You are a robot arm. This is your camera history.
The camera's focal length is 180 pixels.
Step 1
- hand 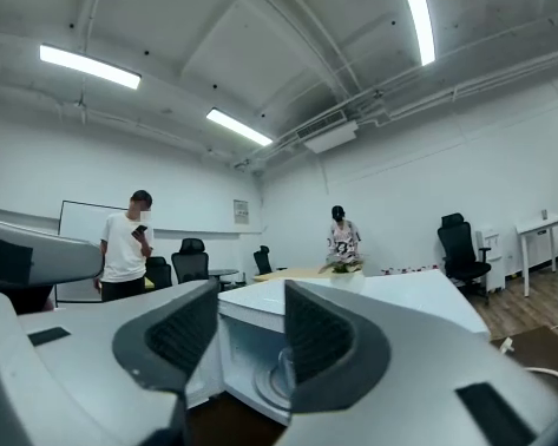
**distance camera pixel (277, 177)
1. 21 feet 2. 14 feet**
2

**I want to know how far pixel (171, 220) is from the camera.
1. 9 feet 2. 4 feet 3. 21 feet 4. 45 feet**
1

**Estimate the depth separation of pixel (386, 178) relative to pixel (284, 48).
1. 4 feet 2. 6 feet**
1

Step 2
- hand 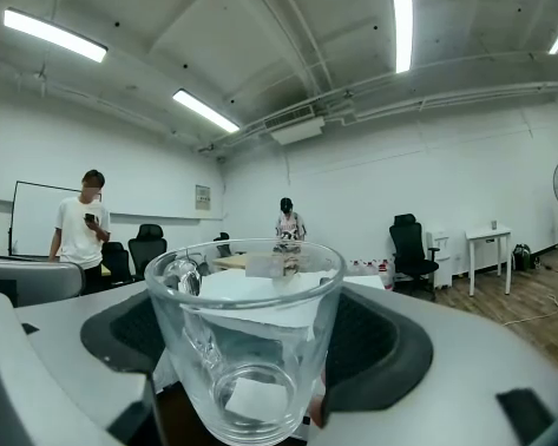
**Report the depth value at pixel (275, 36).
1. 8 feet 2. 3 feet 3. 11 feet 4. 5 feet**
4

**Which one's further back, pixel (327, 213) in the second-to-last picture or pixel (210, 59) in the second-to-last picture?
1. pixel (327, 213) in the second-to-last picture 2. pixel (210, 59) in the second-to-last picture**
1

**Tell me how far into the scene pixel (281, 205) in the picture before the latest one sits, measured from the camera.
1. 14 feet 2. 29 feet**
1

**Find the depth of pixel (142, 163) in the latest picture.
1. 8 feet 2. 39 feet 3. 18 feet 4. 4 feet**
1

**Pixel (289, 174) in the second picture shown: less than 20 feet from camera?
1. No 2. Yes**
2

